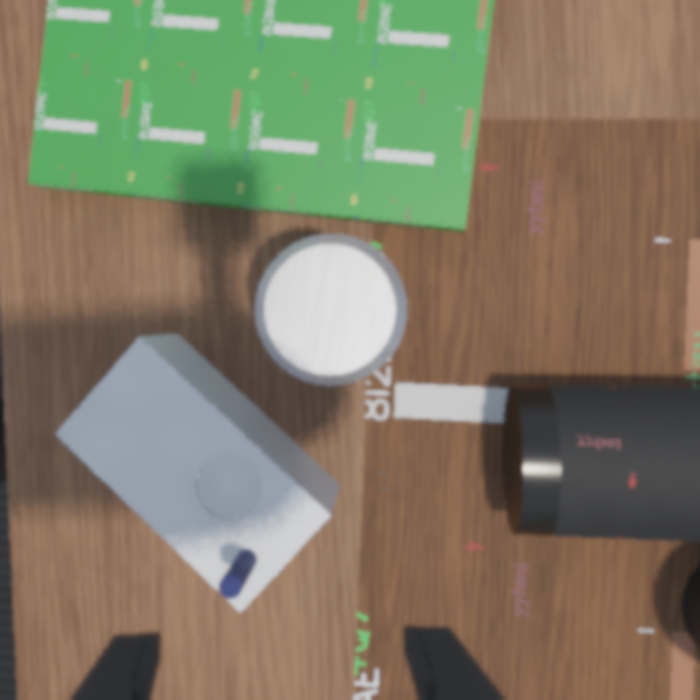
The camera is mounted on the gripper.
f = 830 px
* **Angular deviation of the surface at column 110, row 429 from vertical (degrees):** 90 degrees
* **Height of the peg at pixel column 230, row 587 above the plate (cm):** 3.7 cm
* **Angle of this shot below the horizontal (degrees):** 86 degrees
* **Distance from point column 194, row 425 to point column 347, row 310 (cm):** 11.1 cm
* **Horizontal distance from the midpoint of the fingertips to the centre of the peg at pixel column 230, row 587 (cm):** 6.7 cm
